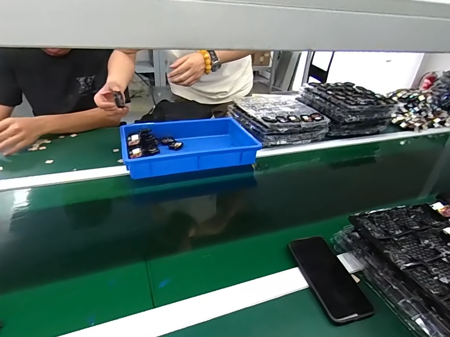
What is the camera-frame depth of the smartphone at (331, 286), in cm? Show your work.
Opposite edges: (299, 238), (356, 320)
True size across the line of sight ≈ 16.9 cm
Size in the image = sqrt((356 - 299)^2 + (320 - 238)^2) = 100 px
Focal length ≈ 280 px
Distance from the camera = focal length * true size / size in the image = 280 * 16.9 / 100 = 47.3 cm
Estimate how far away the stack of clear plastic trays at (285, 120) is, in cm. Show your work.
Opposite edges: (229, 115), (329, 119)
True size across the line of sight ≈ 37.3 cm
Size in the image = sqrt((329 - 229)^2 + (119 - 115)^2) = 100 px
Distance from the camera = focal length * true size / size in the image = 280 * 37.3 / 100 = 104.4 cm
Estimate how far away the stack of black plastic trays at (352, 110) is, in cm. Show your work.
Opposite edges: (301, 102), (394, 100)
True size across the line of sight ≈ 36.9 cm
Size in the image = sqrt((394 - 301)^2 + (102 - 100)^2) = 93 px
Distance from the camera = focal length * true size / size in the image = 280 * 36.9 / 93 = 111.1 cm
